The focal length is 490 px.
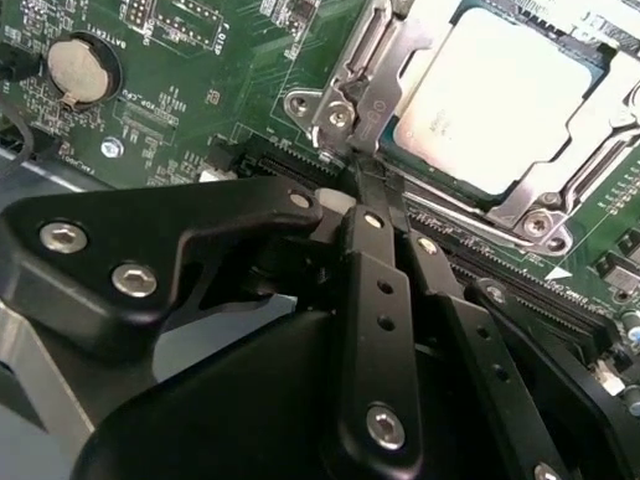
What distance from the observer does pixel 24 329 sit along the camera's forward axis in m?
0.070

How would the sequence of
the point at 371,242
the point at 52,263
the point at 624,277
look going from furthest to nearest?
the point at 624,277
the point at 371,242
the point at 52,263

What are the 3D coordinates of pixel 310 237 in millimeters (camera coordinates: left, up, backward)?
(2, 1, -110)

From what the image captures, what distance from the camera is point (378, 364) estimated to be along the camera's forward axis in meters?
0.073

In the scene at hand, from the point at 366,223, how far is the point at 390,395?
2.11 inches

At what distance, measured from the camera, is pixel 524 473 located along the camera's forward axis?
0.214 feet

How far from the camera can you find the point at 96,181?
0.181 metres

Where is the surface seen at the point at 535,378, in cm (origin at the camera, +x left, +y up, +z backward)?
(-4.4, -2.9, -10.1)

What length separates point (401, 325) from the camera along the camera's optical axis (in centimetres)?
8.4

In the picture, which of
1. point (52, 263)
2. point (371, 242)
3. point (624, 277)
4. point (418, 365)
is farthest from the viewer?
point (624, 277)

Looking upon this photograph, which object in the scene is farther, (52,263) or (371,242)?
(371,242)

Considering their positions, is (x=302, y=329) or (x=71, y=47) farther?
(x=71, y=47)

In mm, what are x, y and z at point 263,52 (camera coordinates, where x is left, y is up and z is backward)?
(17, 55, -143)

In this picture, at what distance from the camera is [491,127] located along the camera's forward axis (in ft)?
0.438

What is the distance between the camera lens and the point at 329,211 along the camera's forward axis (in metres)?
0.122

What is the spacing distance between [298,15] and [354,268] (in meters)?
0.081

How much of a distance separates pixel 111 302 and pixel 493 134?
10.9 cm

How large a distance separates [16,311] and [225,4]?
0.339 feet

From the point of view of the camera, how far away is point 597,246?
15.5 cm

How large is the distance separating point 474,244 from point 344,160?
5.3cm

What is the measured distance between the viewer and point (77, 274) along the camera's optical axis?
67mm

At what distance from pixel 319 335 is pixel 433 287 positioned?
0.113ft
